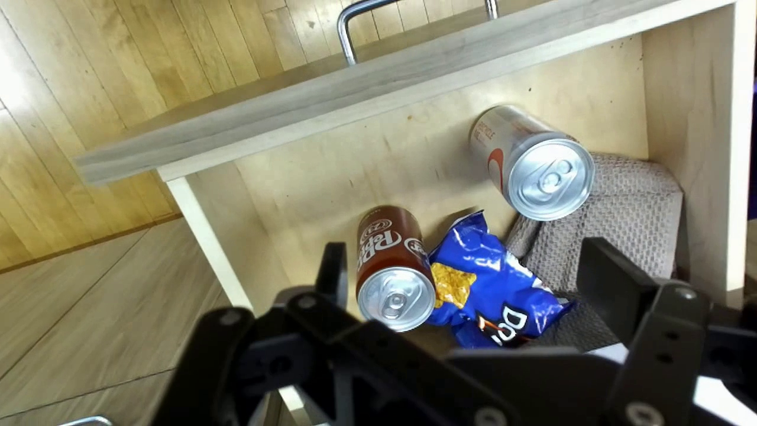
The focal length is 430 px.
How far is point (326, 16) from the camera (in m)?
0.969
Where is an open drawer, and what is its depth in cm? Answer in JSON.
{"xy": [331, 172], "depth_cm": 37.3}
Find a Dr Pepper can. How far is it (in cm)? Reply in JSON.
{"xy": [387, 248], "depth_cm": 30.7}
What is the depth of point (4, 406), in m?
0.539
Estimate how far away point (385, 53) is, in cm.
25.2
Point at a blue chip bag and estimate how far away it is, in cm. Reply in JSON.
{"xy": [497, 284], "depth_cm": 35.2}
